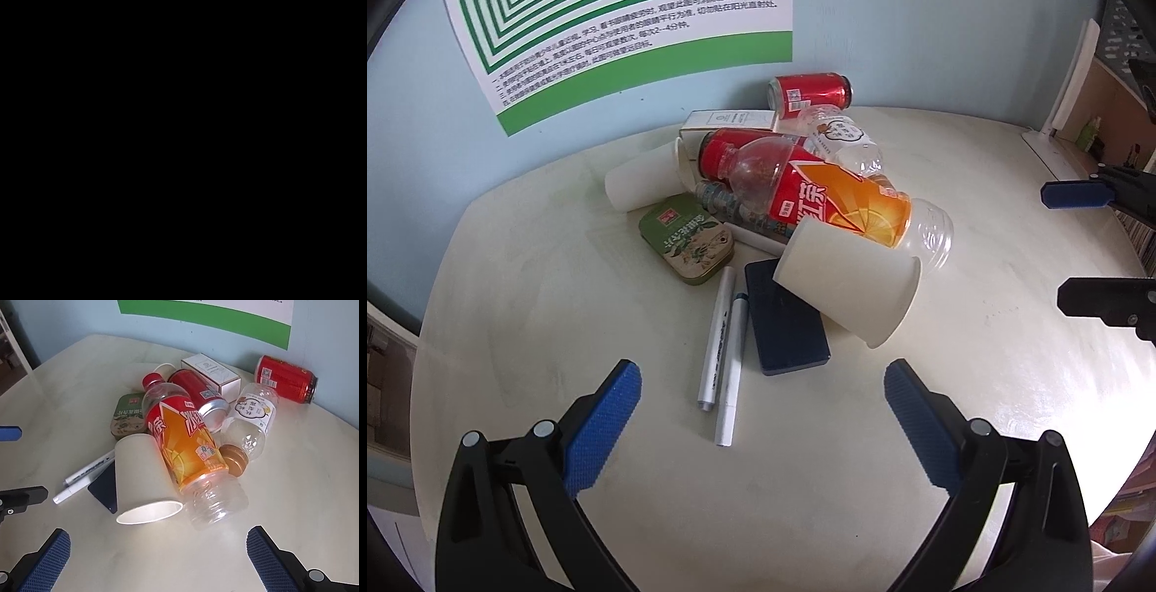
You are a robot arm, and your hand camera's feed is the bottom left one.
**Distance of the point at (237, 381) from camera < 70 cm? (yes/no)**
Yes.

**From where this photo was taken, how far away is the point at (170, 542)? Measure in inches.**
The depth is 9.3 in.

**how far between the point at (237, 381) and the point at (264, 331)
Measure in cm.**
Straight line: 12.8 cm.

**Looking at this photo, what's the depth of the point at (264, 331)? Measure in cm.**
35.2 cm or so.

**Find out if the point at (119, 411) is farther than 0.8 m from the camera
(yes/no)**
No.

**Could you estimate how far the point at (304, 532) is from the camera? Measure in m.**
About 0.225 m.

